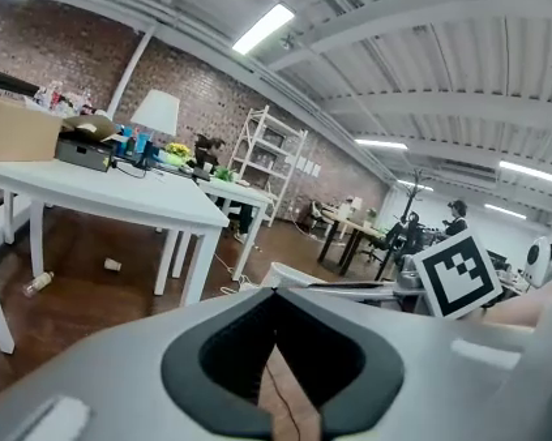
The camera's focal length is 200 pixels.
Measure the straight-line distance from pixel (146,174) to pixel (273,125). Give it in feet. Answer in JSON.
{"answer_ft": 10.2}
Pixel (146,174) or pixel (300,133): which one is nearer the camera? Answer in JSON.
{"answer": "pixel (146,174)"}
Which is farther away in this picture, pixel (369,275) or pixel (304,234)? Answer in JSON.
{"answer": "pixel (304,234)"}
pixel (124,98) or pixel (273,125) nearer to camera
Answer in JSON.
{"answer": "pixel (124,98)"}
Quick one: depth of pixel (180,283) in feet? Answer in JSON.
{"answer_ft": 4.4}
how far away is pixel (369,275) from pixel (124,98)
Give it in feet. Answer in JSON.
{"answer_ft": 16.2}
